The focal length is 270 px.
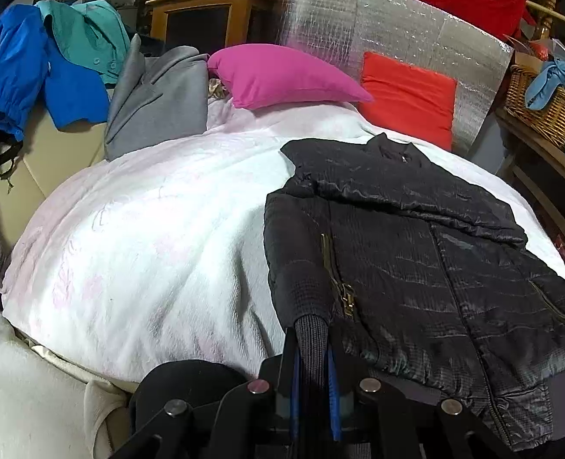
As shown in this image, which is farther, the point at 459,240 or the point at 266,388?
the point at 459,240

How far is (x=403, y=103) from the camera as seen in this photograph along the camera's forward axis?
2.733 ft

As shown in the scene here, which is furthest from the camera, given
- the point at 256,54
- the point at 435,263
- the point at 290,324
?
the point at 256,54

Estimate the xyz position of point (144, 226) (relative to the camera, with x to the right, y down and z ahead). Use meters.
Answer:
(-0.195, -0.009, 0.340)

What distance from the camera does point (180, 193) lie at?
1.314ft

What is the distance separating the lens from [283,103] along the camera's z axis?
660 mm

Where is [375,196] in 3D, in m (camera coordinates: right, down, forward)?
(0.130, -0.050, 0.360)

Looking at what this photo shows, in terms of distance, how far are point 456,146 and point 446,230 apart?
0.91 meters

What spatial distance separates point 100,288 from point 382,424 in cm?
34.1

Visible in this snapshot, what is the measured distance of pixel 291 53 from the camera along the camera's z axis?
615 mm

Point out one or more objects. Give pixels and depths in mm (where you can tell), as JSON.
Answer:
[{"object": "wooden cabinet", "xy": [209, 16]}, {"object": "bed", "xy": [143, 237], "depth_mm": 325}]

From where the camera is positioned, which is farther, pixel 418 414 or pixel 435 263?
pixel 435 263

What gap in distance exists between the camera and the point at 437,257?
0.31 meters

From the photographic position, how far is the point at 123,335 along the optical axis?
0.781 ft

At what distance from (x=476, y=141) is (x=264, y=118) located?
0.99 meters

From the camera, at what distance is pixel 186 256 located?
1.004 ft

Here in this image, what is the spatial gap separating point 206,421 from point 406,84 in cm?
111.0

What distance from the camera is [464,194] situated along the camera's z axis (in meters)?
0.40
